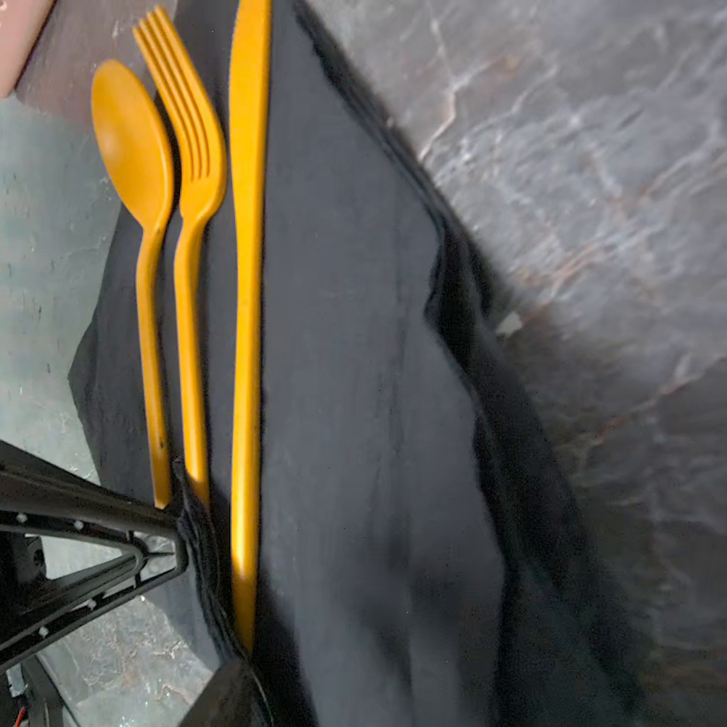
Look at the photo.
During a right-to-left gripper sweep in the camera's view, is the spoon near (136,149) reached before or after the gripper's present spot?
Answer: after
If the image centre were the origin and the x-axis pointed left, would the spoon near (136,149)'s x value be positive or negative?
Answer: positive
